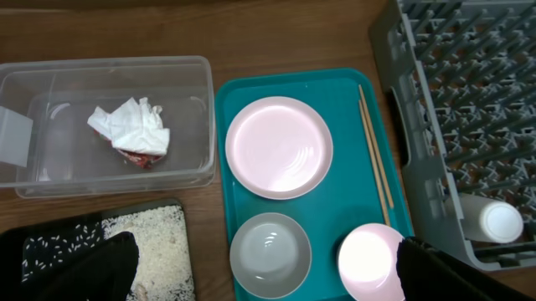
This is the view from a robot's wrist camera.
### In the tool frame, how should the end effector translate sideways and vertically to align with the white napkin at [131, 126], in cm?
21.9 left and 8.1 down

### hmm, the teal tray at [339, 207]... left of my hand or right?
right

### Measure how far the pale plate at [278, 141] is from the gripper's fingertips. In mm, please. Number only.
398

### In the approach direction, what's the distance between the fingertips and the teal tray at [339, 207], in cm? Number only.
31.0

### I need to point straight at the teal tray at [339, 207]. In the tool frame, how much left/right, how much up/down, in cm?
12.2 right and 22.4 down

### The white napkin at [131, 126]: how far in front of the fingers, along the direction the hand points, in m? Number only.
0.330

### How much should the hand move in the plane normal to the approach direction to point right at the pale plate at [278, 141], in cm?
1.6 right and 12.8 down

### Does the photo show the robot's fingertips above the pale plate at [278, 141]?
no

